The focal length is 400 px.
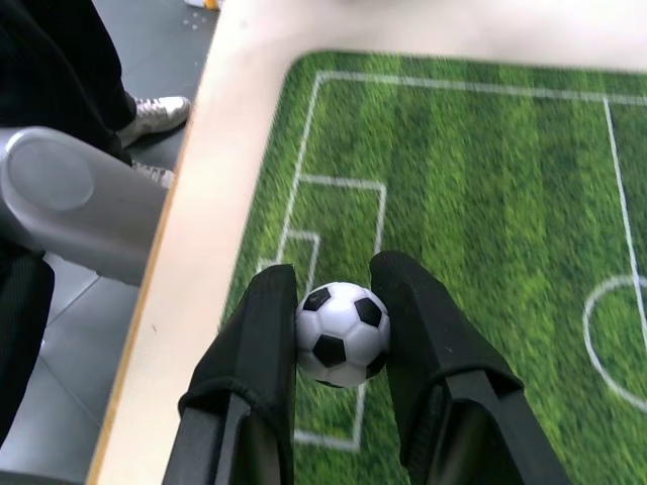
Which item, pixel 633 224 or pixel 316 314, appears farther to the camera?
pixel 633 224

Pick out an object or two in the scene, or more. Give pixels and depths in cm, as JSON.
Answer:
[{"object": "tiny black-and-white soccer ball", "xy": [342, 333], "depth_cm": 7.7}]

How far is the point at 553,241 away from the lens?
13.7 cm

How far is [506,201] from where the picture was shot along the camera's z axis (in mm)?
145

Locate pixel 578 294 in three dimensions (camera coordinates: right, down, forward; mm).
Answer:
(85, 17, 129)

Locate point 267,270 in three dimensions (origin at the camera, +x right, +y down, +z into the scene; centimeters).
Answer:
(-1.1, 0.6, 8.8)

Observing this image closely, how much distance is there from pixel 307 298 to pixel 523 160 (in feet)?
0.369

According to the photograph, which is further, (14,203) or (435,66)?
(14,203)

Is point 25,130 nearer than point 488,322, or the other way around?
point 488,322

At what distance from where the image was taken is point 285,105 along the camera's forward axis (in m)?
0.168

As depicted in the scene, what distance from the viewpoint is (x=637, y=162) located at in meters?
0.145

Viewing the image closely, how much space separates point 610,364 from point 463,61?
13.0 cm

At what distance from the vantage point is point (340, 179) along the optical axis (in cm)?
15.4

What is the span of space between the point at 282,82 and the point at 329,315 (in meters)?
0.127

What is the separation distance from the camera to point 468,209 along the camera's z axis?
5.72 inches

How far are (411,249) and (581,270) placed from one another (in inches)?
2.21

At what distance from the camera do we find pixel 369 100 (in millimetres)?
167

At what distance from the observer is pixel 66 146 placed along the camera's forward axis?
1.037ft
